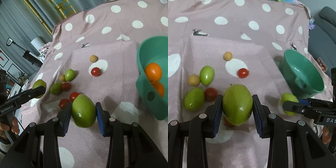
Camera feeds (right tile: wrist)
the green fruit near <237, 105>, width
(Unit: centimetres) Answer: Maybe 3.2 cm.
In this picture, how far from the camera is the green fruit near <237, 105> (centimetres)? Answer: Somewhere near 9.3 cm.
